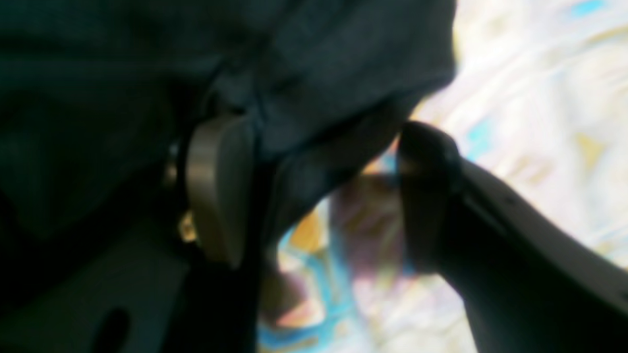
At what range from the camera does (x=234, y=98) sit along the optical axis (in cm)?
11.2

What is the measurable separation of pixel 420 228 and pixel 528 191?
0.06 meters

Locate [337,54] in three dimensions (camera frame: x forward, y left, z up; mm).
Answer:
(111, -7, 38)

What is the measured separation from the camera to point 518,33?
12.5 cm

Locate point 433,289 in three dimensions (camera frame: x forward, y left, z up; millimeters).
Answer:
(133, -43, -41)

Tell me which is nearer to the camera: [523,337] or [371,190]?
[523,337]

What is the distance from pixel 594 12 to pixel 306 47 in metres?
0.11

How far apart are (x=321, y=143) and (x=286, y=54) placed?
1.17 inches

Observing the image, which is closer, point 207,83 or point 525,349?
point 525,349

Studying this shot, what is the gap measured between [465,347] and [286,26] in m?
0.13

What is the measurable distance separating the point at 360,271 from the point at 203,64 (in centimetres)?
8.8

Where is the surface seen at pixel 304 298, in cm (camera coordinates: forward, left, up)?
(13.2, 0.3, -4.3)

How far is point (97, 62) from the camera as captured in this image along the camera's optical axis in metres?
0.11

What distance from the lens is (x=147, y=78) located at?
4.35 inches

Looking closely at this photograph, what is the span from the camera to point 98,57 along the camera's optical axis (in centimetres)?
11.0

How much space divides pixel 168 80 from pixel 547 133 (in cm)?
13.1

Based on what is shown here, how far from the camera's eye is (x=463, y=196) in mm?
80

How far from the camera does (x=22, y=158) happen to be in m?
0.11

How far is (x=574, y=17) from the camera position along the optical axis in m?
0.12

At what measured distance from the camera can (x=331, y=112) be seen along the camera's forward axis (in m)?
0.11

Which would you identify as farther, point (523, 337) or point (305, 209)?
point (305, 209)
